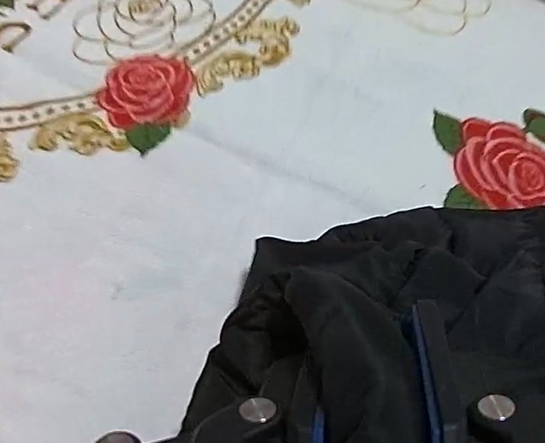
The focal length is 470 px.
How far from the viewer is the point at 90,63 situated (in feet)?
0.93

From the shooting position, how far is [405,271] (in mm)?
188

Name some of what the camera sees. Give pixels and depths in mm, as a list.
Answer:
- rose-printed bedsheet [73, 244]: 223 mm

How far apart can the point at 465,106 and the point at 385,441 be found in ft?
0.90

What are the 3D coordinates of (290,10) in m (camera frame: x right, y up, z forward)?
(0.009, 0.157, 0.329)

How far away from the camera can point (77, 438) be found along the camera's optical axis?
17.8 centimetres

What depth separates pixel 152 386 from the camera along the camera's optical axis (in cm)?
19.5

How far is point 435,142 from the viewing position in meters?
0.28

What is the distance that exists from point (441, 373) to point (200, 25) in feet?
0.96

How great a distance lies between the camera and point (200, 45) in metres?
0.30

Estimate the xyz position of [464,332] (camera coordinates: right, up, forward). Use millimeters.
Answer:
(77, -47, 179)

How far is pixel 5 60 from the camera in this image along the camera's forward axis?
10.79 inches

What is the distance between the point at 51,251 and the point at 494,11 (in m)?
0.41

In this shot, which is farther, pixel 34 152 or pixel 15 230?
pixel 34 152

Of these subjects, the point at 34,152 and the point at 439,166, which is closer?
the point at 34,152

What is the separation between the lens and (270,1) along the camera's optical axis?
33.1 cm

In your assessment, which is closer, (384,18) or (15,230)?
(15,230)

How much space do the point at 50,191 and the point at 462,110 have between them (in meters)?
0.27
